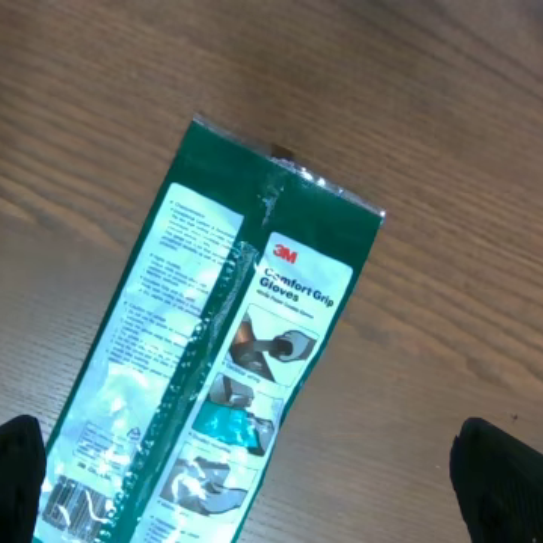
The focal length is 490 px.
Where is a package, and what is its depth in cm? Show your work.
Pixel: (252, 246)
Edges: (103, 323), (289, 408)
Size in pixels = sqrt((289 - 103)**2 + (408 - 323)**2) = 205 px
Actual size ~ 12.9 cm
Depth = focal length * actual size / size in pixels = 490 * 12.9 / 205 = 30.8 cm
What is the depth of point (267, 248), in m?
0.307
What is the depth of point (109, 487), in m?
0.306
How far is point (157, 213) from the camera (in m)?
0.307
